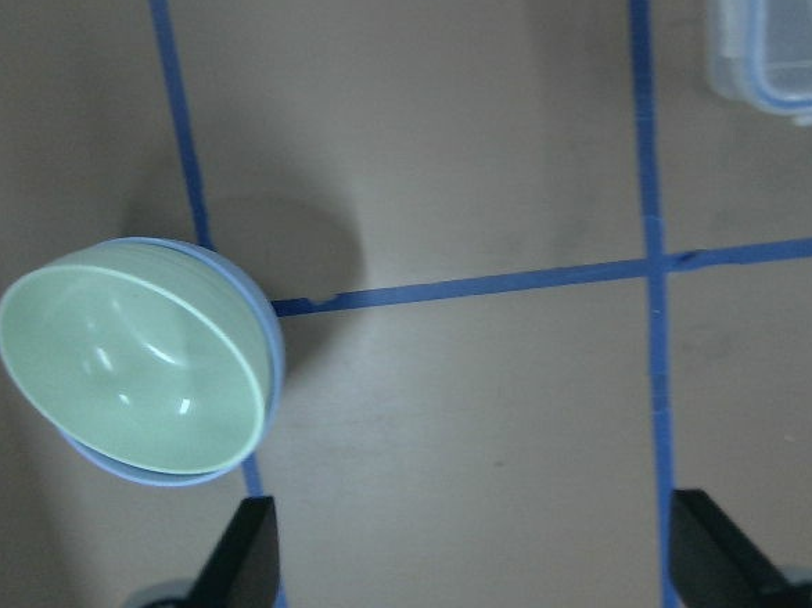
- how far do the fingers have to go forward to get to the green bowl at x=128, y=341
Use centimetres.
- 19.7 cm more.
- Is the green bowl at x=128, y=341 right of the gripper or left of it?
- Going by the photo, left.
